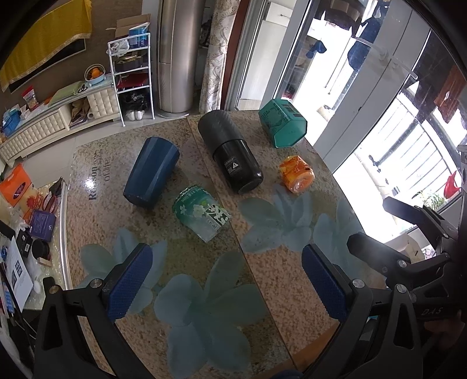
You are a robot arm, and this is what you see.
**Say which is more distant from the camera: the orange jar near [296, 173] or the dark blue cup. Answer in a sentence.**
Ranking the orange jar near [296, 173] and the dark blue cup by depth, the farther comes out as the orange jar.

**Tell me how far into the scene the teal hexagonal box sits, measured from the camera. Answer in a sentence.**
The picture puts the teal hexagonal box at a depth of 38.0 cm.

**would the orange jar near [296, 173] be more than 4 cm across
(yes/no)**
Yes

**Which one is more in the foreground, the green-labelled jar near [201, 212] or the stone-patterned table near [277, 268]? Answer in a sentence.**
Looking at the green-labelled jar near [201, 212] and the stone-patterned table, the camera sits closer to the green-labelled jar.

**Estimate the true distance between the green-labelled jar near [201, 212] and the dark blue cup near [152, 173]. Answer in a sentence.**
Measured in 3D, the distance from the green-labelled jar near [201, 212] to the dark blue cup is 11.3 cm.

